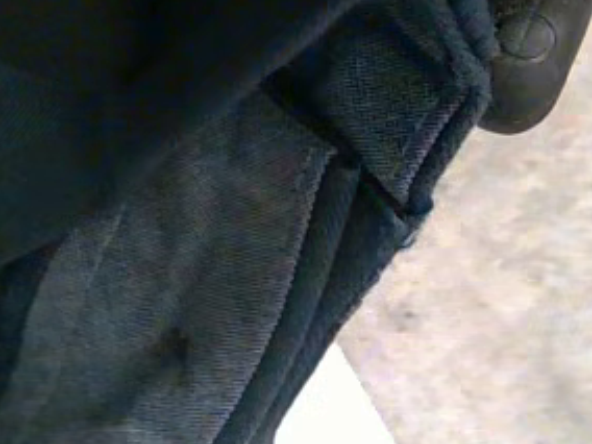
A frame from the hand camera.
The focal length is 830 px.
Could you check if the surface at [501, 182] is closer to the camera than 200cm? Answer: Yes
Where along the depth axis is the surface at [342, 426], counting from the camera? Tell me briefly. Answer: It's 72.1cm away.
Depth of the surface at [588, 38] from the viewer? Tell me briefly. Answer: Looks like 65.1cm.
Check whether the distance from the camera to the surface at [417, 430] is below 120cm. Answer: Yes
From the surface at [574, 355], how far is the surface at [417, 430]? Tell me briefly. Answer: Close to 15.5cm.
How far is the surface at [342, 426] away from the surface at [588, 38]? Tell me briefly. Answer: Just about 37.7cm.
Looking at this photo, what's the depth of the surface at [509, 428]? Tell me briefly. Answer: Estimated at 72.0cm.
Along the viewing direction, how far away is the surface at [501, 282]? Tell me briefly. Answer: About 70.8cm.
